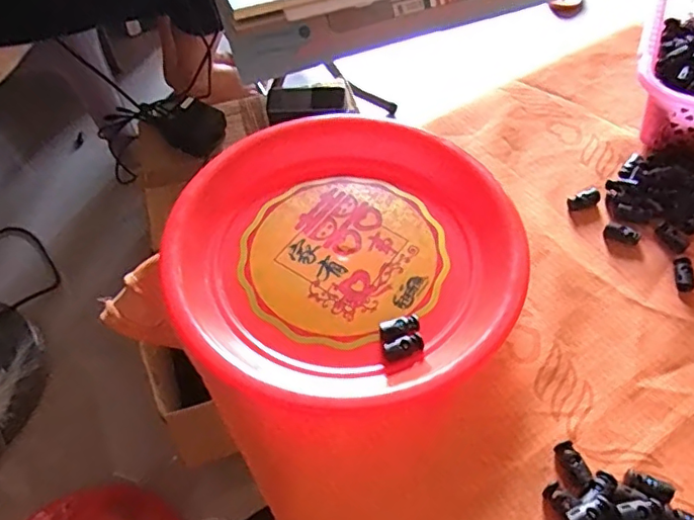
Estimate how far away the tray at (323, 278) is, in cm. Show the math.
Opposite edges: (161, 260), (530, 260)
Real size ≈ 27.7 cm
Size in pixels = 530 - 161 = 369 px
Focal length ≈ 580 px
Depth = focal length × real size / size in pixels = 580 × 27.7 / 369 = 43.5 cm
